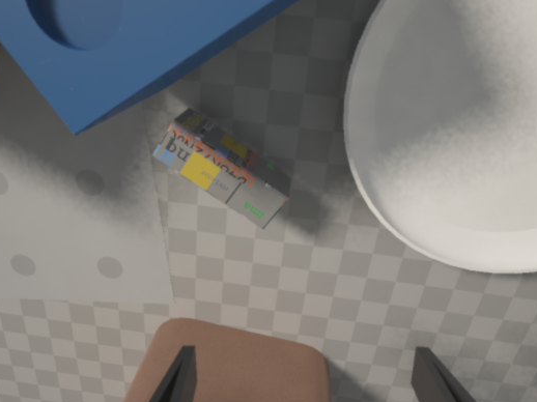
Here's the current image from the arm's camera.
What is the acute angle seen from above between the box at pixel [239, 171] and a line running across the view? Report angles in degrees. 35
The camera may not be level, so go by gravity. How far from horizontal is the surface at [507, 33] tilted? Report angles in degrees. 0
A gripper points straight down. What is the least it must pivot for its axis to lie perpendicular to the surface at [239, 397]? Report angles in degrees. 90
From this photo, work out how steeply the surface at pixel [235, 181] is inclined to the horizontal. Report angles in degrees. 0
